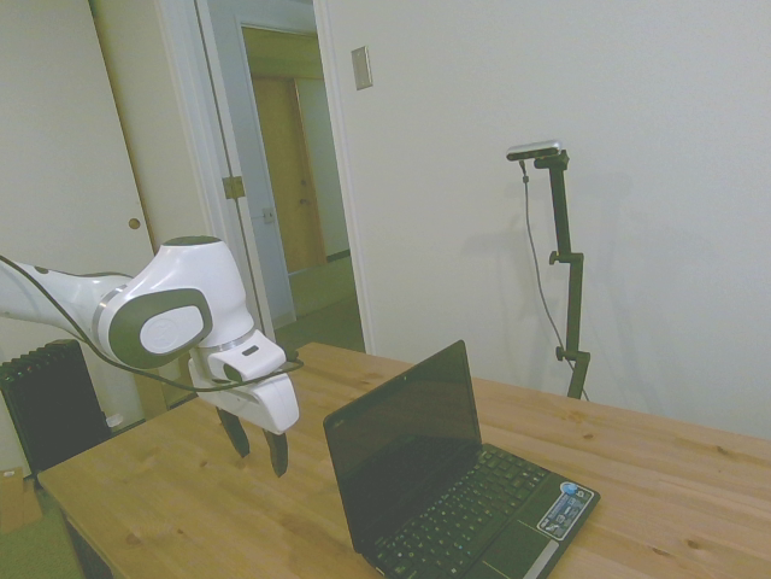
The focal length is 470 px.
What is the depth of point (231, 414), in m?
0.702
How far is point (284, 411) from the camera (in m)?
0.598
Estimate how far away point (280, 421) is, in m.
0.593
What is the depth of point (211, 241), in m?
0.570
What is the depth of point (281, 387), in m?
0.596
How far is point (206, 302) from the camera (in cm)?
55.3
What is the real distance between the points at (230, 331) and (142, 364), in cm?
11.0
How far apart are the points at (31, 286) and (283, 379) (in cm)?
29.5
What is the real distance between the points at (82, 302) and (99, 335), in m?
0.069
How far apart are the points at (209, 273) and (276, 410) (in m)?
0.187
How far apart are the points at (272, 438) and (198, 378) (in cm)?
15.0
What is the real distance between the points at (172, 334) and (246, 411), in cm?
16.7
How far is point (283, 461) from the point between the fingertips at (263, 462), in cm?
5.5
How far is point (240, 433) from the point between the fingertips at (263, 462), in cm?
5.6
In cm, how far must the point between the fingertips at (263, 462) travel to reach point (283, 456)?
6.0
